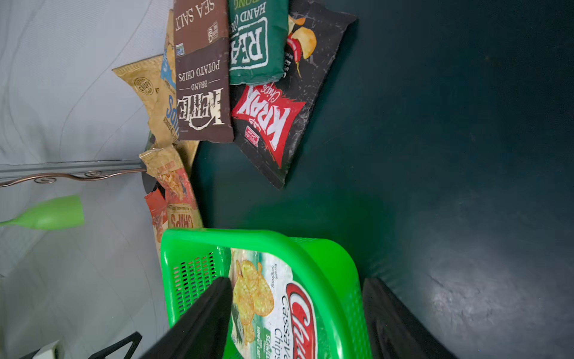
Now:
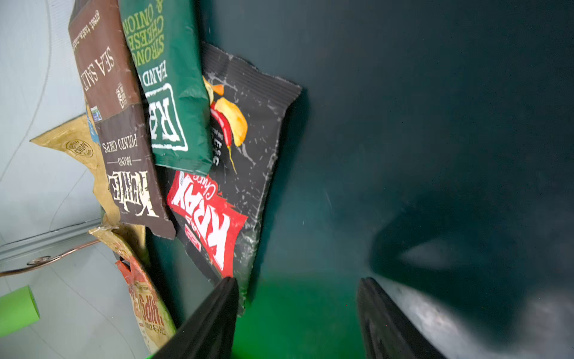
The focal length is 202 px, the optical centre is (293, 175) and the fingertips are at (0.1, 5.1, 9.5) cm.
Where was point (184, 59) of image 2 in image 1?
[280, 2]
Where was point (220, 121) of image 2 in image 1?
[293, 46]
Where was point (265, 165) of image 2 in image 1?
[325, 64]
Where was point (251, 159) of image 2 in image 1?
[315, 64]
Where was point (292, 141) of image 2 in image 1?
[344, 51]
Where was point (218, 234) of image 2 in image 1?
[277, 123]
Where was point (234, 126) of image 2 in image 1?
[305, 46]
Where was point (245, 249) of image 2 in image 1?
[299, 127]
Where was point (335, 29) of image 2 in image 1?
out of view
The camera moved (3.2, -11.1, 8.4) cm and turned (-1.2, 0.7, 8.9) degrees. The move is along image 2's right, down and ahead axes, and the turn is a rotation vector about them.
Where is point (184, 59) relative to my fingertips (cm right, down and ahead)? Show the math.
Match in image 1: (280, 2)
Lens distortion: small
With the camera's turn undone = (280, 2) rotated by (1.2, -0.7, -8.9) degrees = (250, -1)
Shift in x = 250 - 184 = 66 px
Pixels from centre = 250 - 293 = -43 px
Depth = (focal length × move right - pixels from centre × move ahead) / shift = (202 × 3.2 - (-43) × 8.4) / 66 = (646.4 - (-361.2)) / 66 = 1007.6 / 66 = 15.3 cm
Right of the camera ≈ -8.3 cm
Down from the camera ≈ -8.2 cm
Offset = (right, down, depth) - fingertips = (-8.3, -8.2, 15.3) - (0.1, 5.1, 9.5) = (-8.4, -13.3, 5.8) cm
If I closed now, would that point be between the fingertips? no
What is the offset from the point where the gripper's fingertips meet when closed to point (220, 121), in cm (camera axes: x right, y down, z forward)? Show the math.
Match in image 1: (293, 46)
Lens distortion: small, but non-square pixels can throw off triangulation
Depth by eye ≈ 14.9 cm
Right of the camera ≈ -5.4 cm
Down from the camera ≈ -3.7 cm
Offset = (right, down, depth) - fingertips = (-5.4, -3.7, 14.9) - (0.1, 5.1, 9.5) = (-5.5, -8.8, 5.4) cm
If I closed now, would that point be between the fingertips? no
